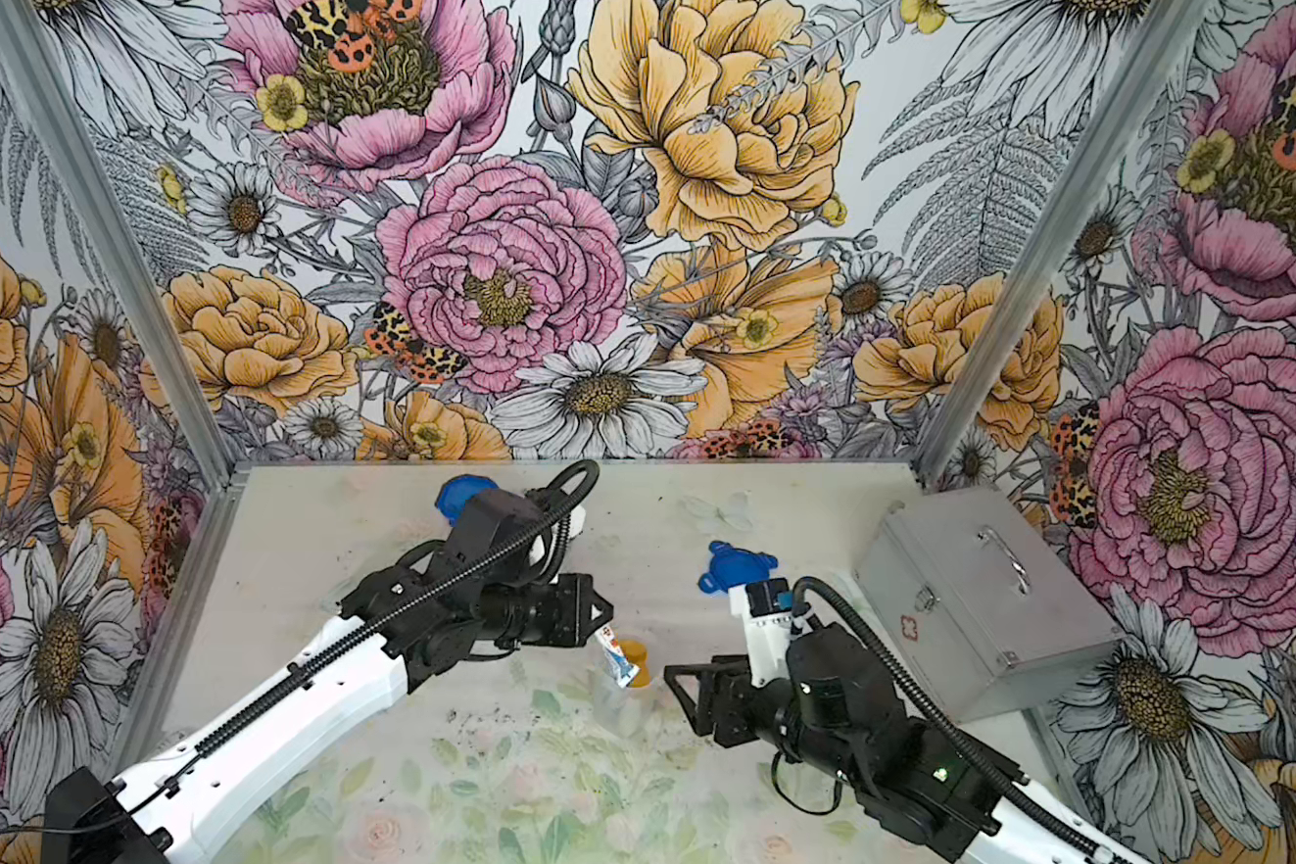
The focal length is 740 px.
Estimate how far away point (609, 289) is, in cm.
102.9
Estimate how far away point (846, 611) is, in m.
0.514
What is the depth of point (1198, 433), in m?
0.766
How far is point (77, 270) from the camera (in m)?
0.907
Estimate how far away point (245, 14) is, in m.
0.787
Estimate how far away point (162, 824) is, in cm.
41.7
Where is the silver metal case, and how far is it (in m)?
(973, 570), 0.935 m
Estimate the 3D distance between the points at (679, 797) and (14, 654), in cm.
75.5
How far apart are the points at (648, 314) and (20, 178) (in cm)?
76.3
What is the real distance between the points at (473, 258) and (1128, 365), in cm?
79.9
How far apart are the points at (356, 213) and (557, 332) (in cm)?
31.5
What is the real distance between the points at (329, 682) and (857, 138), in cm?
86.0
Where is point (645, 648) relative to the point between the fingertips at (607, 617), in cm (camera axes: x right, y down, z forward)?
5.4, 5.0, 12.6
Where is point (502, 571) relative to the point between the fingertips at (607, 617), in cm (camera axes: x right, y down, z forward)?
-9.7, -5.5, -15.9
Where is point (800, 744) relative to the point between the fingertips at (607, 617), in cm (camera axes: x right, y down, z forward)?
14.5, 8.7, -14.3
